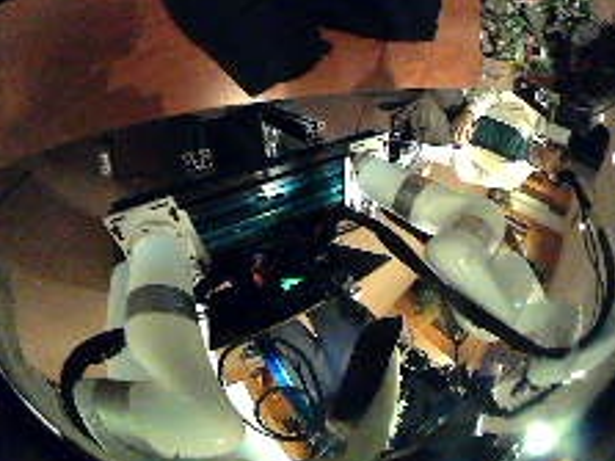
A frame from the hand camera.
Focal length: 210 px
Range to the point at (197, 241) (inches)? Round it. About 14 inches.
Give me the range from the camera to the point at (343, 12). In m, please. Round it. About 0.17 metres.
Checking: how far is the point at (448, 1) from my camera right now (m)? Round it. About 0.23 metres.
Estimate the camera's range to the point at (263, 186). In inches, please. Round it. About 15 inches.
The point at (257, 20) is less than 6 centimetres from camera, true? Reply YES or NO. NO.
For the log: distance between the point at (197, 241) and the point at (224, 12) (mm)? About 353 millimetres.
